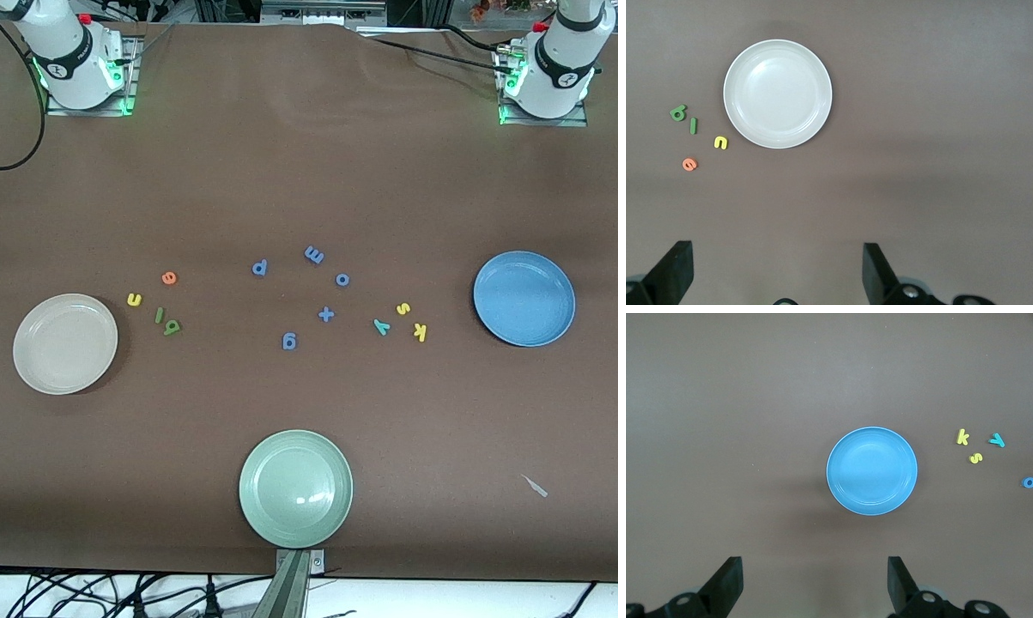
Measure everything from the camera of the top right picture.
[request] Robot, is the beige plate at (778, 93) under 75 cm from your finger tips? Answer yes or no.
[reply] Yes
